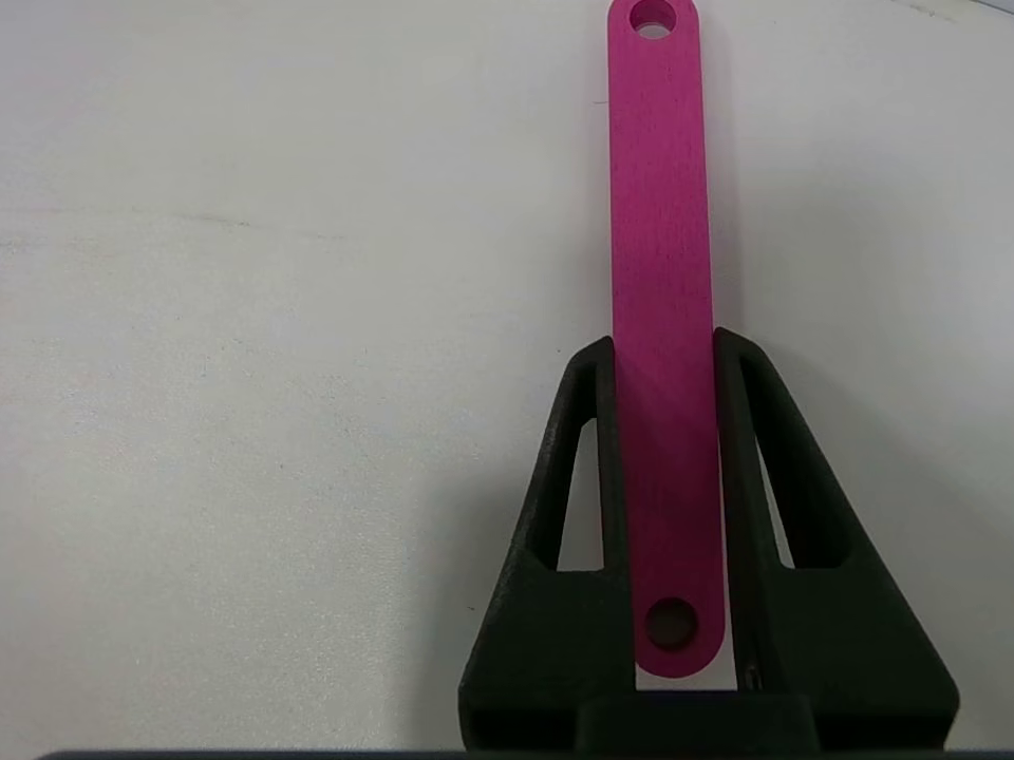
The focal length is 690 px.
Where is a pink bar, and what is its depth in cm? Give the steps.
Pixel: (661, 264)
Edge pixels: (612, 344), (713, 339)
Span in pixels = sqrt((713 - 612)**2 + (344 - 339)**2) = 101 px
True span ~ 1.8 cm
Depth = focal length * true span / span in pixels = 690 * 1.8 / 101 = 12.3 cm
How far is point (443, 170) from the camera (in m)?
0.134
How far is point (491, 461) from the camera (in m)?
0.124
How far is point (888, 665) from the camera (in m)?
0.071
